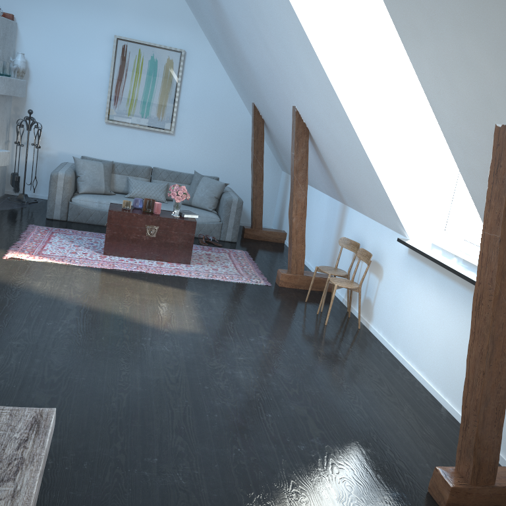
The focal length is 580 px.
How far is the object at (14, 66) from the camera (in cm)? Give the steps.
Endpoints: (13, 59), (13, 77)
Real size ≈ 24.1 cm
Size in pixels = 77 - 59 = 18 px
Depth = focal length × real size / size in pixels = 580 × 24.1 / 18 = 776.6 cm
